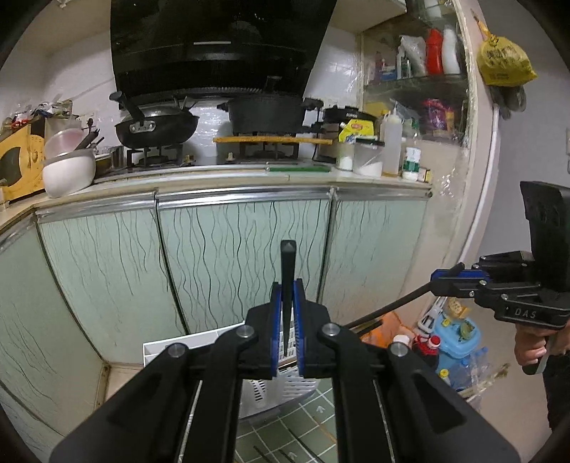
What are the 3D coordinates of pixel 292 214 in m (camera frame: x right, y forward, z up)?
(0.020, 0.567, 0.057)

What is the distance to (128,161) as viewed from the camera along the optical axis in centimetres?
63.6

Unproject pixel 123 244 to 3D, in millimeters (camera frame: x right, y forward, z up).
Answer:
(-417, 454, -22)

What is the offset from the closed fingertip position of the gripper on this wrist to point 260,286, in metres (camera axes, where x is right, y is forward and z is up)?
(-0.070, 0.503, -0.115)

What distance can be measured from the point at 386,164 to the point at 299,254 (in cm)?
44.0

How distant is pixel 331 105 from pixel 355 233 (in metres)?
0.787

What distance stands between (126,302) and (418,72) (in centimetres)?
140.4

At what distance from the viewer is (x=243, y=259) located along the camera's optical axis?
579 millimetres

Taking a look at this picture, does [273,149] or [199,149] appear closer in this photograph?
[273,149]

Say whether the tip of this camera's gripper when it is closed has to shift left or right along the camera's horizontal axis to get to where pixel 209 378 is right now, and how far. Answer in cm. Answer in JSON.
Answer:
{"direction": "left", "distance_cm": 2.3}

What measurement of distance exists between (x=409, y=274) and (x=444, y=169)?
460mm

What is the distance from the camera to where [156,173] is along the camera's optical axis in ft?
1.621

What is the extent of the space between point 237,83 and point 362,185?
734 millimetres

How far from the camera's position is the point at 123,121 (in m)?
0.474

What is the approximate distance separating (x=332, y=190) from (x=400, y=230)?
0.333 m

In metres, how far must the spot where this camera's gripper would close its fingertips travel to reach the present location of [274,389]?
0.210

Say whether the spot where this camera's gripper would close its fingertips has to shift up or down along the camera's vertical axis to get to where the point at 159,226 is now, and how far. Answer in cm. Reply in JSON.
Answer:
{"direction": "up", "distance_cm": 5.8}

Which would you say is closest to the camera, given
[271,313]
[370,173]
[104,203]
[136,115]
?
[271,313]

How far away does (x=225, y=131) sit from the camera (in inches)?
36.94

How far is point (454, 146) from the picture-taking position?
0.543 m

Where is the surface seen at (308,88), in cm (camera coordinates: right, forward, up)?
(12.4, 94.3, 76.3)

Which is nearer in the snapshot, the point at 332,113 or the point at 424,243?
the point at 424,243

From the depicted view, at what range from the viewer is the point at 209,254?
0.544m

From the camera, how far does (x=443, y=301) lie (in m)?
0.670

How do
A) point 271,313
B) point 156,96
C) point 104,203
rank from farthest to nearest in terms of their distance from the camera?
1. point 156,96
2. point 104,203
3. point 271,313

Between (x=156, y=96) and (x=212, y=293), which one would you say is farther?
(x=156, y=96)

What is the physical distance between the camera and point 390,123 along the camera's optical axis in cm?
62.3
